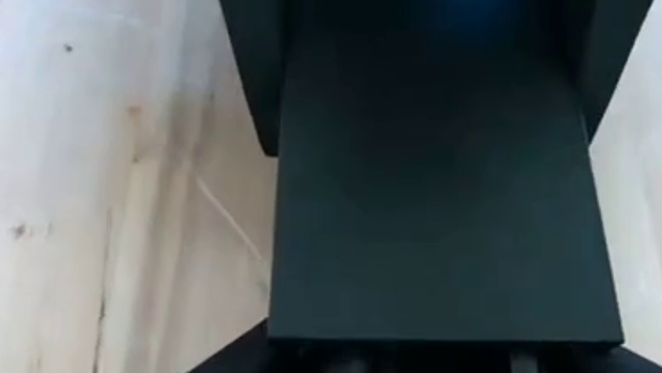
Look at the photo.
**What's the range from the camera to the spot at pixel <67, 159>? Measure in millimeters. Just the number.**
143

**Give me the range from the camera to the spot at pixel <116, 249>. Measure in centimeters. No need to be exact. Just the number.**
13

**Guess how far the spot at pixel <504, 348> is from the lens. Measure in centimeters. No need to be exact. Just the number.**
8

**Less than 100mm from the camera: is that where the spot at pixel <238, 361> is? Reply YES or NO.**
YES

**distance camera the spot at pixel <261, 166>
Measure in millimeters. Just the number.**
145

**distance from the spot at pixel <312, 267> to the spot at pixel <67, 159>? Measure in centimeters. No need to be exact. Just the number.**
9

